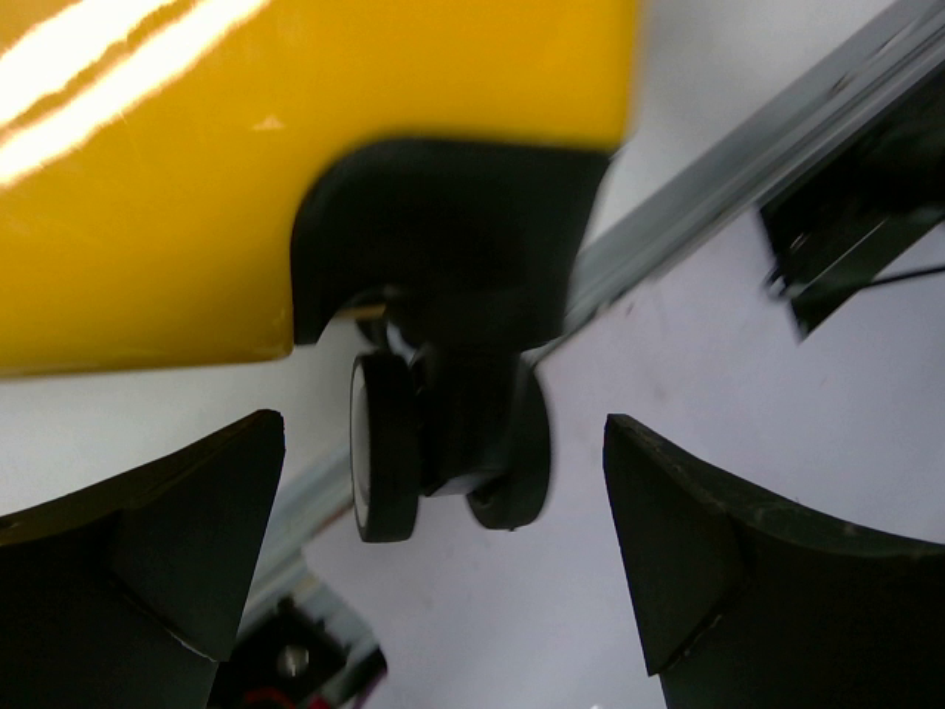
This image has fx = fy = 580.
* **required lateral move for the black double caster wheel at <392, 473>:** left
